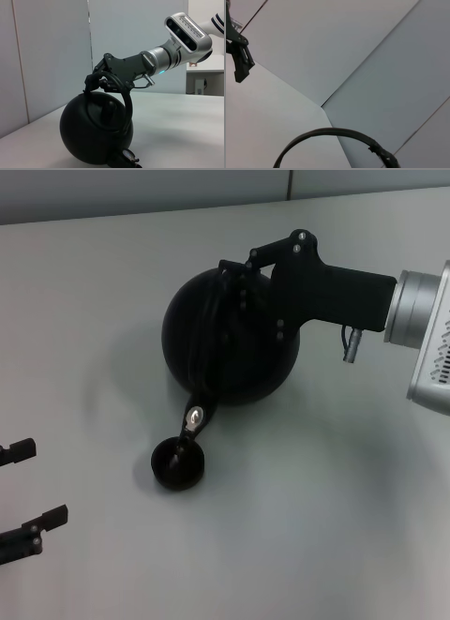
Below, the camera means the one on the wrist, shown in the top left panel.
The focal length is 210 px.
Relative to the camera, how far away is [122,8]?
0.87 meters

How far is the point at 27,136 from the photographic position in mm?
548

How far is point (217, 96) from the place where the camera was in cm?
77.7

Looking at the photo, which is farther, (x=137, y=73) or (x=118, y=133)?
(x=137, y=73)

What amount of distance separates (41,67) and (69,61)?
151 mm

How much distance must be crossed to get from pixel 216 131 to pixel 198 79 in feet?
4.44

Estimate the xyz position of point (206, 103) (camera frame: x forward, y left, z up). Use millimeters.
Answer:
(705, -318, -63)

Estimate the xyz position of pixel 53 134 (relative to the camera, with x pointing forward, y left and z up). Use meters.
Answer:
(0.543, 0.143, -0.127)

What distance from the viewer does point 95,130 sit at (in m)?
0.32

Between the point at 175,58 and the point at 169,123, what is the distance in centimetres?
20.8

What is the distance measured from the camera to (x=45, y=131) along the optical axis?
0.57 metres

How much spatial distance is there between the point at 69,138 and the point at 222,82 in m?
1.73

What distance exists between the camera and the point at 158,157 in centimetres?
41.3

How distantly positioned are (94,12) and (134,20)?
0.18m

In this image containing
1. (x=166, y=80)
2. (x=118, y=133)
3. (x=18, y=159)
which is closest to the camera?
(x=118, y=133)

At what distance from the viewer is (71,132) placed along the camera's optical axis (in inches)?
13.06

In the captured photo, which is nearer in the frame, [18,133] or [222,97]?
[18,133]

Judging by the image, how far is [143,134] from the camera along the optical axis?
515 mm

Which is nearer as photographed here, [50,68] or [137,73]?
[137,73]

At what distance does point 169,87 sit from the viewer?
86.8 cm

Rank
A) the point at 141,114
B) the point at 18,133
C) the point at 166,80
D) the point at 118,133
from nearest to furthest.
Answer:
the point at 118,133
the point at 18,133
the point at 141,114
the point at 166,80

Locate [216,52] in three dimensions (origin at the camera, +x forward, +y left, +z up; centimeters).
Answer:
(250.0, -124.0, 37.8)
